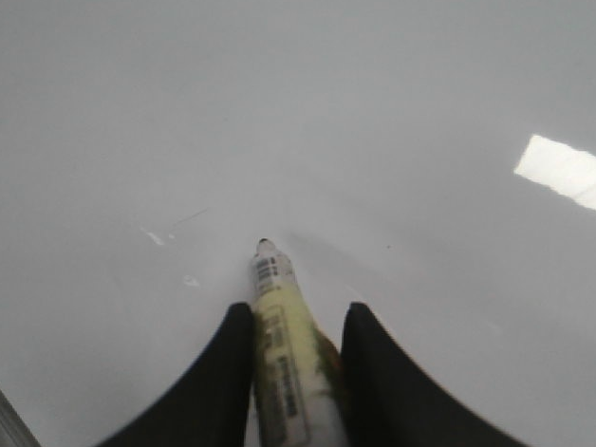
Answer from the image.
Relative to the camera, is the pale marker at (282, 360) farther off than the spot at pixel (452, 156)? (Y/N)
N
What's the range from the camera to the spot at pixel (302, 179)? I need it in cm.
20.6cm, roughly.
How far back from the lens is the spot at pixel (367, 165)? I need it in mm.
I'd say 202mm.
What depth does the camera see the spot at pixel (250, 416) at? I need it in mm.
That's 102mm.
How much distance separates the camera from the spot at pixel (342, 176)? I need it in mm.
I'd say 202mm.
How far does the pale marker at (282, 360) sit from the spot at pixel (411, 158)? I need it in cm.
Straight line: 12.8cm.
